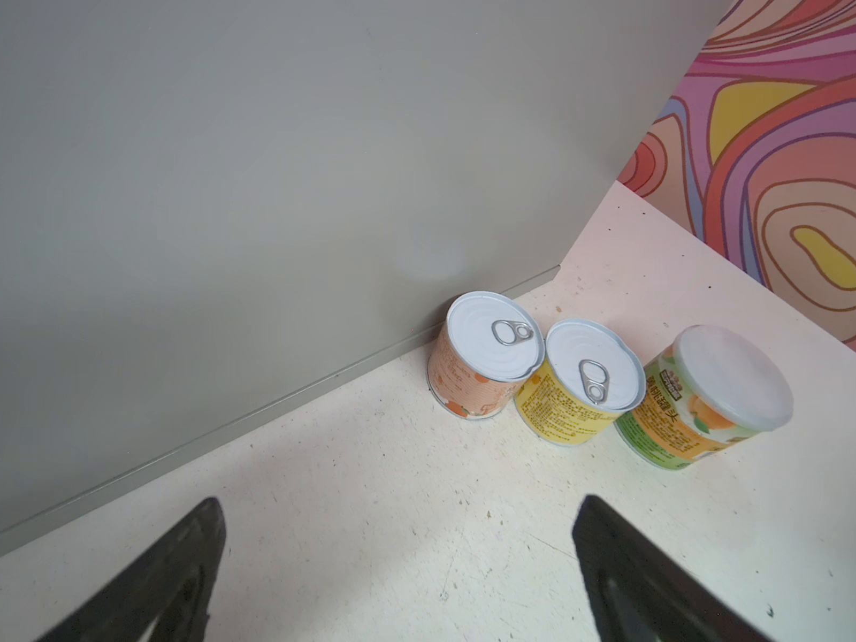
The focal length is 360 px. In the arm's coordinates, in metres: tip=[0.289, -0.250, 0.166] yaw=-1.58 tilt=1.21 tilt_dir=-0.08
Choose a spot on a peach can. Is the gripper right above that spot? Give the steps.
Peach can: at (490, 349)
Where the gripper would land: (346, 599)
Offset right in the image ≈ 0.086 m
Offset up in the image ≈ 0.131 m
Image right, in the arm's axes = (cos(yaw), sin(yaw)) = (cos(-1.58), sin(-1.58)) = (-0.009, -1.000)
Image up, in the arm's axes = (-sin(yaw), cos(yaw)) = (1.000, -0.009)
Move = offset right × image right + offset up × image up = 0.086 × (-0.009, -1.000) + 0.131 × (1.000, -0.009) = (0.130, -0.087) m
New position = tip + move = (0.289, -0.250) + (0.130, -0.087) = (0.419, -0.337) m
Length of the move = √(0.130² + (-0.087)²) = 0.156 m
Lined up (within 0.02 m)? 0.156 ≥ 0.02, so no
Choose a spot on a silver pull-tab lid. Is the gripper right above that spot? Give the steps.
Silver pull-tab lid: at (597, 389)
Where the gripper would land: (346, 599)
Offset right in the image ≈ 0.162 m
Offset up in the image ≈ 0.107 m
Image right, in the arm's axes = (cos(yaw), sin(yaw)) = (cos(-1.58), sin(-1.58)) = (-0.009, -1.000)
Image up, in the arm's axes = (-sin(yaw), cos(yaw)) = (1.000, -0.009)
Move = offset right × image right + offset up × image up = 0.162 × (-0.009, -1.000) + 0.107 × (1.000, -0.009) = (0.106, -0.163) m
New position = tip + move = (0.289, -0.250) + (0.106, -0.163) = (0.395, -0.413) m
Length of the move = √(0.106² + (-0.163)²) = 0.194 m
Lined up (within 0.02 m)? 0.194 ≥ 0.02, so no
